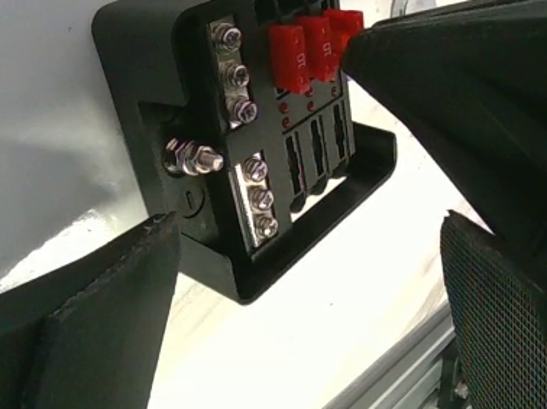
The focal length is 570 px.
**Question:** How far left or right of the fingertips is the red fuse seen at <288, 41>?
**Answer:** 0.1 centimeters to the right

**Question:** How far is the red fuse seen at <288, 41> beyond where the jaws currently end, along the gripper axis?
**Answer:** about 3.6 centimeters

